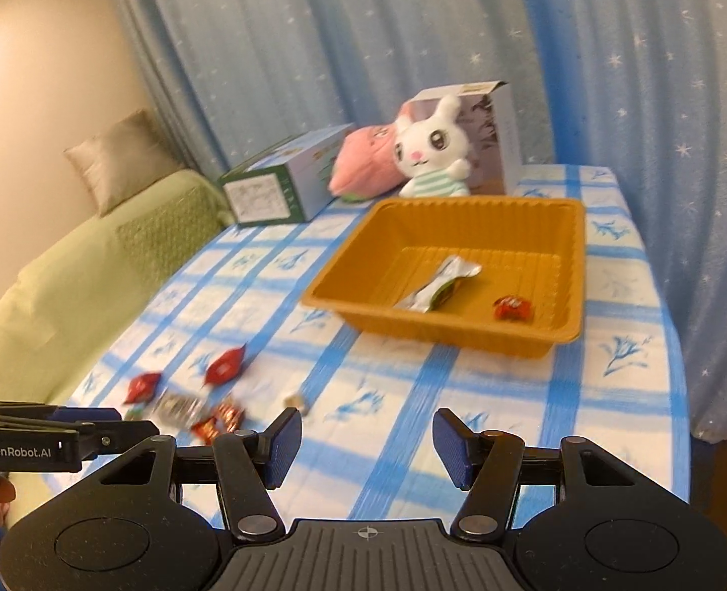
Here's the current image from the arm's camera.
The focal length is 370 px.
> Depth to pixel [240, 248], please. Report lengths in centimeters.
That's 71.4 cm.
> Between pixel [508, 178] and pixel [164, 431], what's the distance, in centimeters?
They're about 61.1 cm apart.
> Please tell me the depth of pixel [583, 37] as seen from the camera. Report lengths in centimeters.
Close to 47.7 cm.
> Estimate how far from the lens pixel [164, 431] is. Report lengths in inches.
Its depth is about 15.0 in.
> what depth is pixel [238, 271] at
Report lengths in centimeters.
It's roughly 63.5 cm from the lens.
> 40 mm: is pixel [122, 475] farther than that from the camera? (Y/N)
Y
